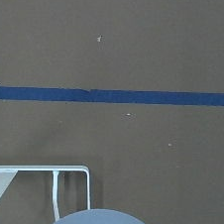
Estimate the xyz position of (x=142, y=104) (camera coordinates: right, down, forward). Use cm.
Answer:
(2.4, -0.6, 36.4)

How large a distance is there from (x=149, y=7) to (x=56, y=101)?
10.1cm

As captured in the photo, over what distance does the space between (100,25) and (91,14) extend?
10mm

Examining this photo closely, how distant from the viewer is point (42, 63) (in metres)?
0.358

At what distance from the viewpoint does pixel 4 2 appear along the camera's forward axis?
0.353 meters

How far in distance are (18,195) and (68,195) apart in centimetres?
4.0

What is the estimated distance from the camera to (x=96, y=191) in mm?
366

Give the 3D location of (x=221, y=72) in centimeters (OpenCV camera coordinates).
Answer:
(8.5, -3.0, 36.7)

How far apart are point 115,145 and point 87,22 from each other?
3.82 inches

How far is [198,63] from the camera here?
1.198ft

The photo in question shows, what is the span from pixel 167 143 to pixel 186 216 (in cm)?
6.3

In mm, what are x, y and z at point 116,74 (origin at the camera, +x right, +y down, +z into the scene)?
(3, -29, 362)

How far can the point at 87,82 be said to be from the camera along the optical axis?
361 millimetres

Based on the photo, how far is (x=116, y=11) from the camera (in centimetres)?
35.9

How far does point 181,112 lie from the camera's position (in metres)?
0.367

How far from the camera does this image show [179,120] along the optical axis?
367 millimetres

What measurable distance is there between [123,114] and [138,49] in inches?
2.03

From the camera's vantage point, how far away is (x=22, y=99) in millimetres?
358
